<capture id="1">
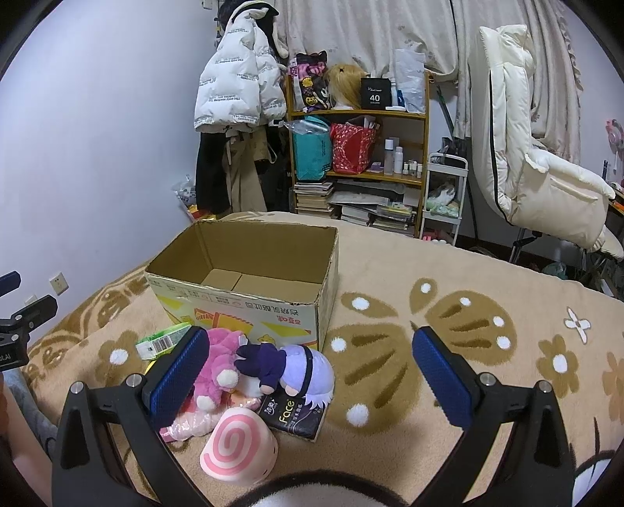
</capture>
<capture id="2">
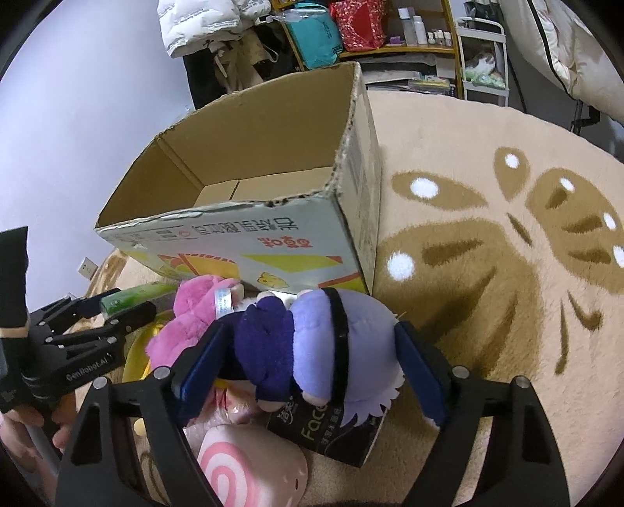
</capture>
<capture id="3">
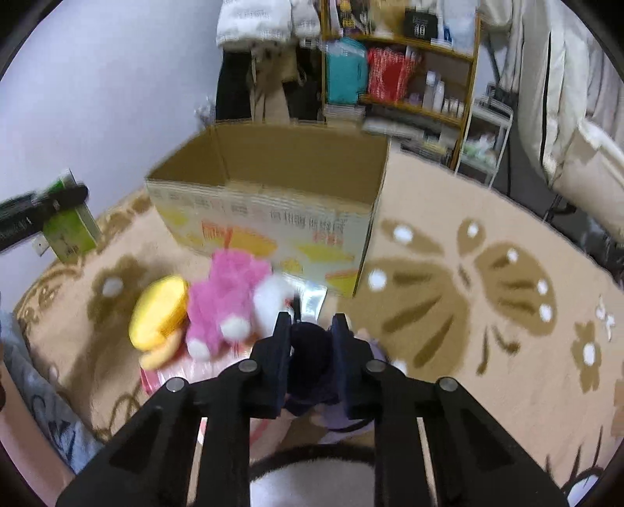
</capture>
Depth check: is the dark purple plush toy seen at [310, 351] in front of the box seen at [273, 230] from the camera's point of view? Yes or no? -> yes
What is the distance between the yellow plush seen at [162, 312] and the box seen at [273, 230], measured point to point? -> about 12.3cm
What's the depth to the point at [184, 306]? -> about 18.8cm
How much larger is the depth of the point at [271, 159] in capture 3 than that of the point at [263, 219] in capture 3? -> about 11.9cm
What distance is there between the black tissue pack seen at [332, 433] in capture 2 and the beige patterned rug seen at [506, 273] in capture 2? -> about 16.2cm
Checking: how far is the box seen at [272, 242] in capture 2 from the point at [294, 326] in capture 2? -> about 4.0cm
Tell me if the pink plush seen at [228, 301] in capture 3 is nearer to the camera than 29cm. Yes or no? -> yes
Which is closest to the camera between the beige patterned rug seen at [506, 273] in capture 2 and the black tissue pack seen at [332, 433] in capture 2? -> the black tissue pack
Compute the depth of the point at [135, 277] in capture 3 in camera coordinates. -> about 25.8cm
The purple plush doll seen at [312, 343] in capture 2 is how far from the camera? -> about 9.8cm
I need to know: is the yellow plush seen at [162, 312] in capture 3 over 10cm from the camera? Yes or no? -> yes
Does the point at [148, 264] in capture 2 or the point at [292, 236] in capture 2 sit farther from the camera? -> the point at [148, 264] in capture 2
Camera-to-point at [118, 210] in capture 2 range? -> about 19.1cm
